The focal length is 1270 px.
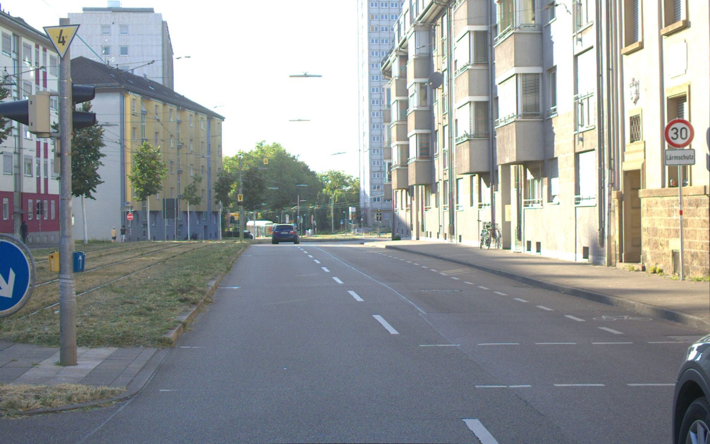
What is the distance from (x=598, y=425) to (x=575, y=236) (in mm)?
27510

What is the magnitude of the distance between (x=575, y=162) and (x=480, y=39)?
13.7 metres

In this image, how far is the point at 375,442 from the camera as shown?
8.81m

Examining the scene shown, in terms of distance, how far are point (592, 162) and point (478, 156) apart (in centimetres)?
1460

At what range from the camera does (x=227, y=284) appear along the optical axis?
27.8 metres

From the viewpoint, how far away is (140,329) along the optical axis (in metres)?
15.9

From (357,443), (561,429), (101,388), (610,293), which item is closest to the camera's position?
(357,443)

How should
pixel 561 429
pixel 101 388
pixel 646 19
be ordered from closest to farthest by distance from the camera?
pixel 561 429
pixel 101 388
pixel 646 19

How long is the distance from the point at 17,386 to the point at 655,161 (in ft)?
68.1

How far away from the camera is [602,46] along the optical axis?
3360cm

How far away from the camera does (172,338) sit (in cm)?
1497

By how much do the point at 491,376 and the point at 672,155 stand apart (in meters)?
13.6

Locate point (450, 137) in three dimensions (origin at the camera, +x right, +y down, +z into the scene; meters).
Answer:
(4.96, -4.04, 64.51)

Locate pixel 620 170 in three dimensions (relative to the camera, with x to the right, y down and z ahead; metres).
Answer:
(6.68, -1.17, 31.57)

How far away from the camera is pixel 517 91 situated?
136ft

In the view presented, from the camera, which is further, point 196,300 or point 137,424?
point 196,300

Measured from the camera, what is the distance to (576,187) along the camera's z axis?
36603mm

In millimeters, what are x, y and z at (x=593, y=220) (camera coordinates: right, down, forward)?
(6597, 80, 34688)

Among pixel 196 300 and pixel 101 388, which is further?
pixel 196 300

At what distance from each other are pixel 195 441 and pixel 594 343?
310 inches

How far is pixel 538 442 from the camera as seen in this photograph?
874cm

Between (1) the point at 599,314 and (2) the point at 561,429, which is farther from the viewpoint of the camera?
(1) the point at 599,314

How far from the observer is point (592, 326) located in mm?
17995
